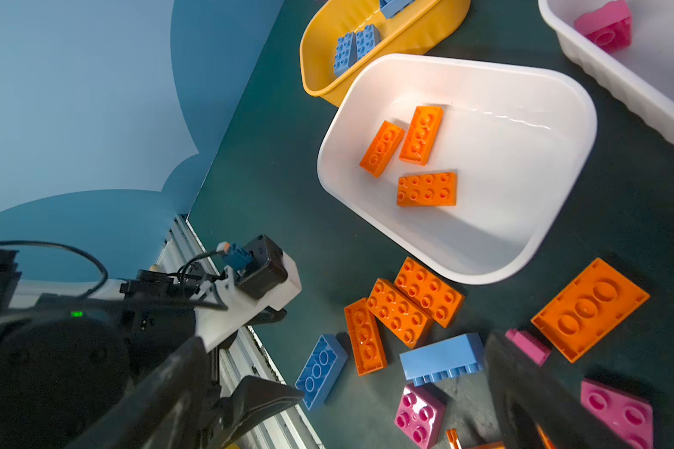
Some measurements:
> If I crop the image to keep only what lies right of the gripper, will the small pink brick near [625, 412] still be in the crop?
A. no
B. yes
B. yes
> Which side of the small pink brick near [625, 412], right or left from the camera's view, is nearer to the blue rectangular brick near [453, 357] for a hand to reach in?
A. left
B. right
A. left
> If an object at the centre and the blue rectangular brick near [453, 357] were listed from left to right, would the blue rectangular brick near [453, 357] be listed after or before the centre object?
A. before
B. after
B. after
